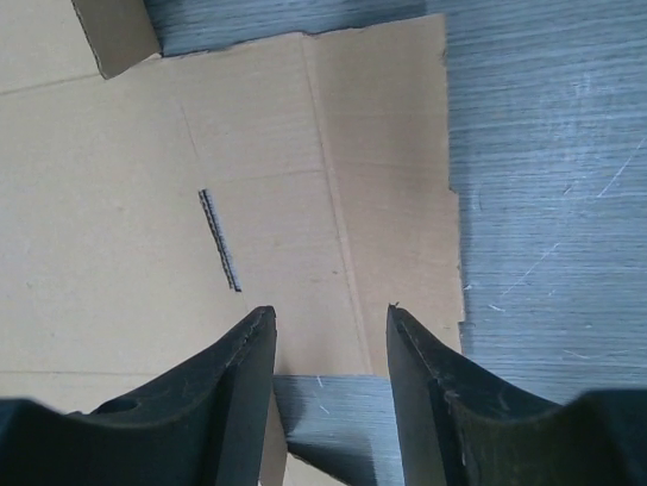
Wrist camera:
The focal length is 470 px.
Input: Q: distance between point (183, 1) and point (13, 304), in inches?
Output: Roughly 9.0in
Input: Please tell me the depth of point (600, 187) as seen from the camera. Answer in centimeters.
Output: Roughly 19.0cm
